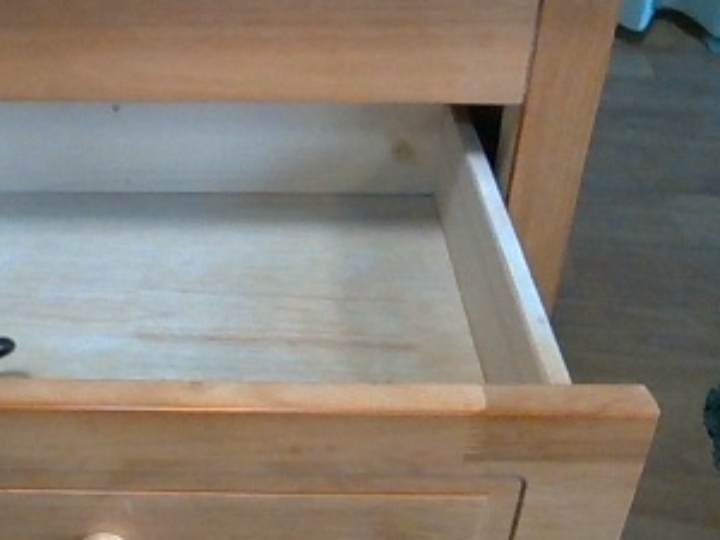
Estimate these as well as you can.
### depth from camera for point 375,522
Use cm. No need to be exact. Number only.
35

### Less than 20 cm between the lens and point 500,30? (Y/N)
N

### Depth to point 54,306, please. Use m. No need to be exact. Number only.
0.50

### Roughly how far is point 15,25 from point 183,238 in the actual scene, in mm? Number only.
169

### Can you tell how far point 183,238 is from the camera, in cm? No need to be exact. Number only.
55

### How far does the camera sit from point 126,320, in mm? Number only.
495

